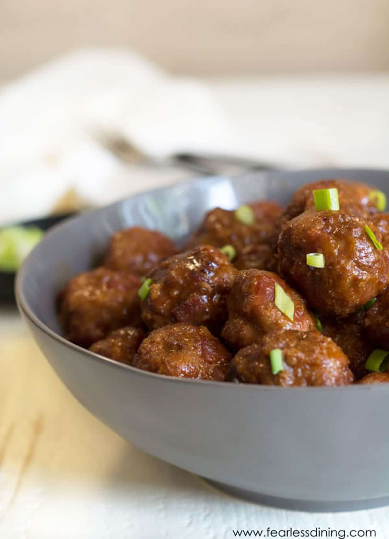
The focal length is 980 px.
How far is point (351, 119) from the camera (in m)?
0.738
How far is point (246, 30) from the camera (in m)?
0.938
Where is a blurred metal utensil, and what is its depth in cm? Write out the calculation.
Position in the image: (178, 159)
Edge pixels: (95, 139), (273, 168)
Size in the image = sqrt((273 - 95)^2 + (168 - 139)^2) = 180 px
True size ≈ 12.9 cm
Depth = focal length * true size / size in the image = 980 * 12.9 / 180 = 70.2 cm
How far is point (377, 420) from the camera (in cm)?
27.6
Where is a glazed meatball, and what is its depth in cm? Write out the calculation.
Position in the image: (296, 361)
Edge pixels: (231, 361), (348, 361)
Size in the image = 348 - 231 = 117 px
True size ≈ 3.5 cm
Depth = focal length * true size / size in the image = 980 * 3.5 / 117 = 29.3 cm
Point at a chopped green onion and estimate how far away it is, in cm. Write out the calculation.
Position in the image: (283, 302)
Edge pixels: (274, 283), (292, 321)
Size in the image = sqrt((292 - 274)^2 + (321 - 283)^2) = 42 px
True size ≈ 1.4 cm
Depth = focal length * true size / size in the image = 980 * 1.4 / 42 = 32.7 cm
